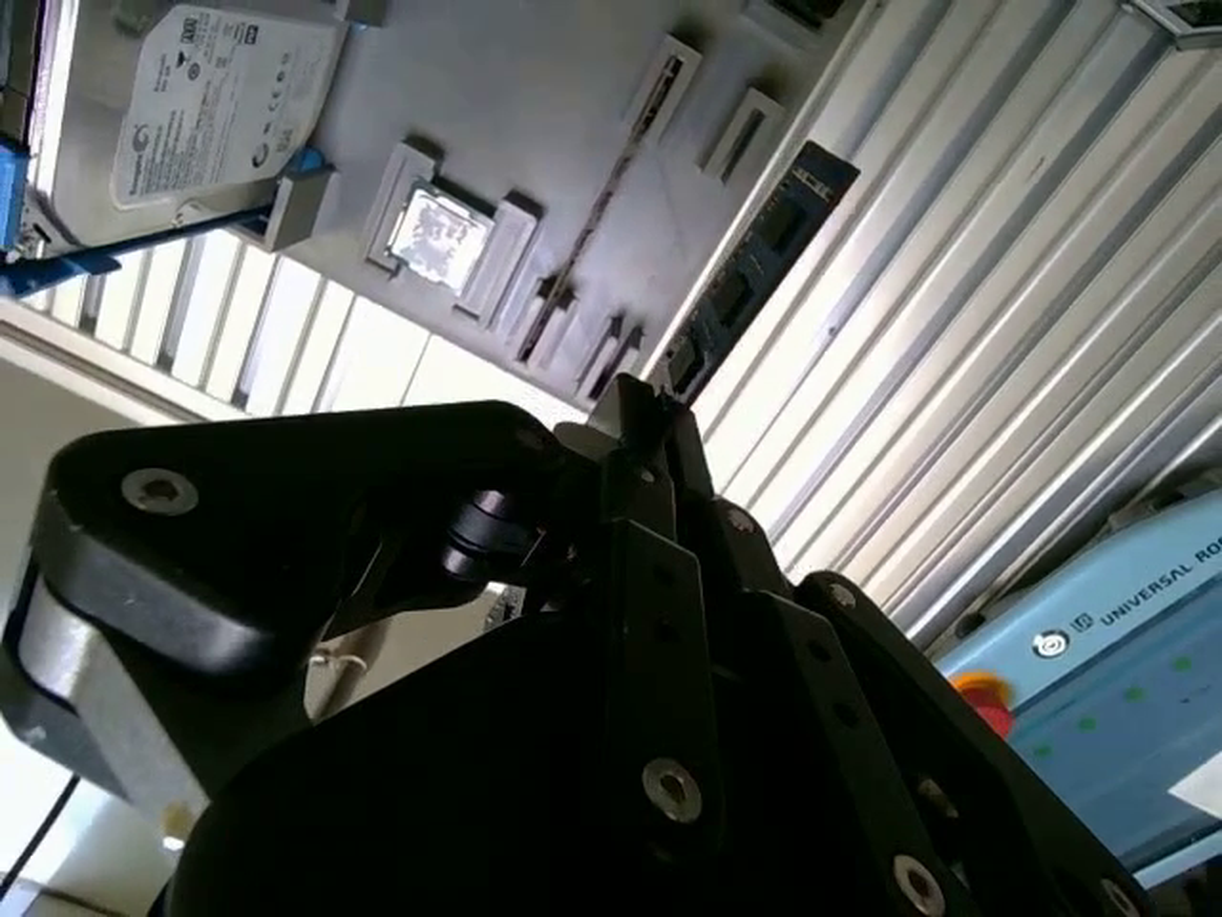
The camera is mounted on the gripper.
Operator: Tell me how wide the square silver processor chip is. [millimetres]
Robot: ~36 mm
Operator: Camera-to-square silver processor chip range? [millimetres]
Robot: ~319 mm
